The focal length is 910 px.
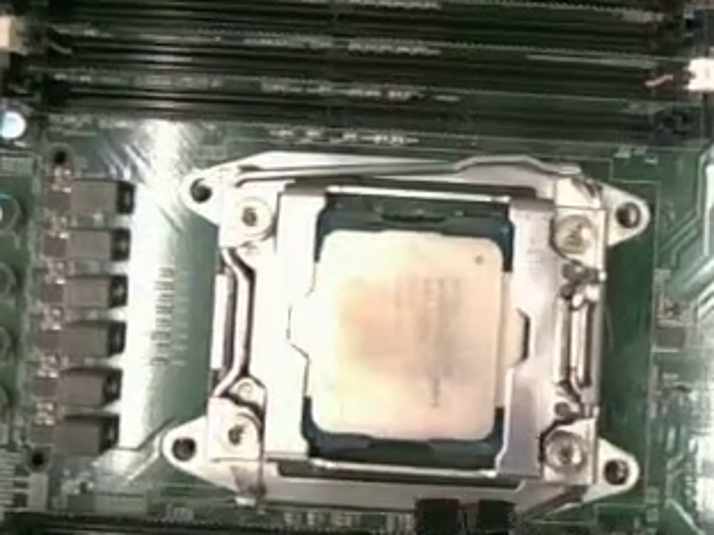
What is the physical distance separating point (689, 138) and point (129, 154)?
0.124 m

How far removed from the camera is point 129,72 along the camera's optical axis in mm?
200

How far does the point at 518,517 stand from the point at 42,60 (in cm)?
14.2

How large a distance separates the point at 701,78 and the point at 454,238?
0.199 feet

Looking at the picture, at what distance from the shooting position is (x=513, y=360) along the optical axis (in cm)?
19.3

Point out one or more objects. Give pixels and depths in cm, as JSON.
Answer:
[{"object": "thin silver cpu cover", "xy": [561, 332], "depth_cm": 19.3}, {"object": "pale beige-silver square cpu", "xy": [406, 348], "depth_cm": 19.2}]

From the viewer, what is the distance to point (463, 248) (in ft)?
0.627

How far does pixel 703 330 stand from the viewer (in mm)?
197

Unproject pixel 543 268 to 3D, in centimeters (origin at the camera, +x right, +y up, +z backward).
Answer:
(4.0, 0.0, -19.2)

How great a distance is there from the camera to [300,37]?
0.198 metres

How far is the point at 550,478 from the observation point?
19.4 centimetres

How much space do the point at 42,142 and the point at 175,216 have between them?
0.111 feet

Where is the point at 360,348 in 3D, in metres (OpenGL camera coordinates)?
(0.001, -0.017, -0.193)

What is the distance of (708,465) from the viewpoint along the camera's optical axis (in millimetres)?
198

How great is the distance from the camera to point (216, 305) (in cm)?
19.8
